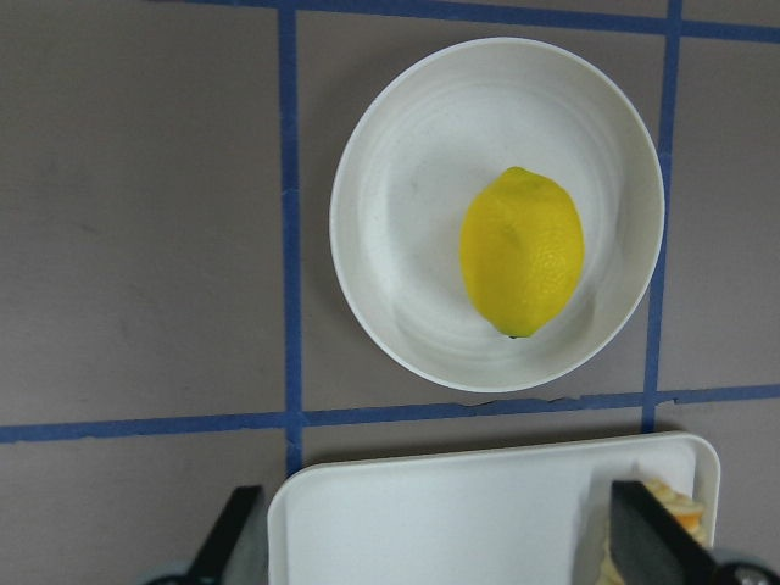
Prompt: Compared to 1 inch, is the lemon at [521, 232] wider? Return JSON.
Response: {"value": true}

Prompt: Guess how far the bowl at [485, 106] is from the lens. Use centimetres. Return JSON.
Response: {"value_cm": 32.9}

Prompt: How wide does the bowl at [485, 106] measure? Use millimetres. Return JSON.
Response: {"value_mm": 196}

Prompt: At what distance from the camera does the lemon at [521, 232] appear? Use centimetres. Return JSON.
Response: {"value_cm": 28.2}

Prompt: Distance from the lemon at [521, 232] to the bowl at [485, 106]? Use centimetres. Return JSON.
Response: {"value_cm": 9.2}

